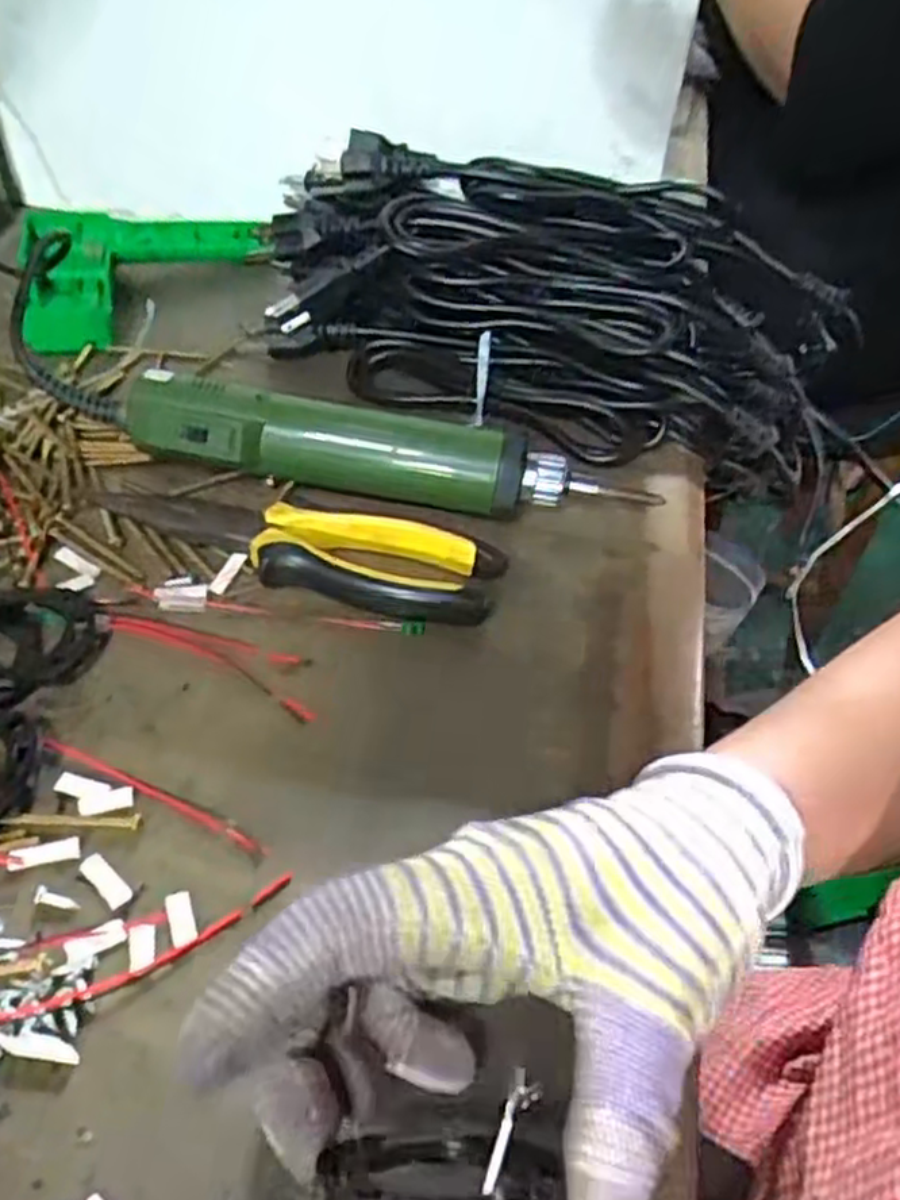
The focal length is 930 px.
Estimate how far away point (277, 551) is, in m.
0.404
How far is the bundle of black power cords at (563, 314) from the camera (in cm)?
52.2
